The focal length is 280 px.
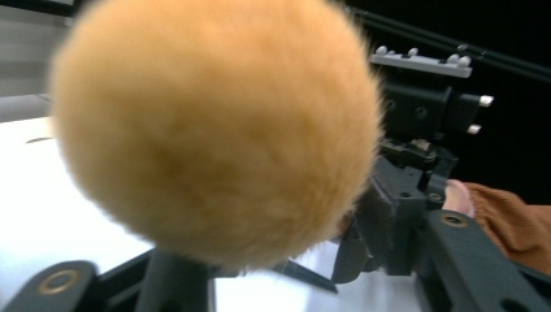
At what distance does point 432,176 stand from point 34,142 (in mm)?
460

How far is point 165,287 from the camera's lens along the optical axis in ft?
0.185

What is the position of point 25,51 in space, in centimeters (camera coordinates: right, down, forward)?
(-112.5, -47.1, 126.2)

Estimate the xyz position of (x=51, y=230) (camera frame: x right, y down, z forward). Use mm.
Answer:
(-191, 64, 239)

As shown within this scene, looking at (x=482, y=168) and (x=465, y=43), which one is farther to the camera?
(x=482, y=168)

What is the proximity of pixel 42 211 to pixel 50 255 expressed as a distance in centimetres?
5.7

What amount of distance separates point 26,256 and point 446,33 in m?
1.142

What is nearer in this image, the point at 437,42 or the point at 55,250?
the point at 55,250

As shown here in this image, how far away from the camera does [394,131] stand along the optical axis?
194mm

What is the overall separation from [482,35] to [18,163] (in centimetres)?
116.2

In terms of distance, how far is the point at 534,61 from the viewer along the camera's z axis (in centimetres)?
85.1

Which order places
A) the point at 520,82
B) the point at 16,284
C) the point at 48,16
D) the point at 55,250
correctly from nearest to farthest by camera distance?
the point at 16,284 < the point at 55,250 < the point at 520,82 < the point at 48,16

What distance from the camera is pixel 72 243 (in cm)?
23.4

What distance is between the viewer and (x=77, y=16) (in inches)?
40.35

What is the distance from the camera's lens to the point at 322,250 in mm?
328

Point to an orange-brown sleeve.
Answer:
(513, 220)

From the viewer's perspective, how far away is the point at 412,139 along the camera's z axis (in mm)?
191

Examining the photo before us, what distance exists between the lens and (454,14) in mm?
891
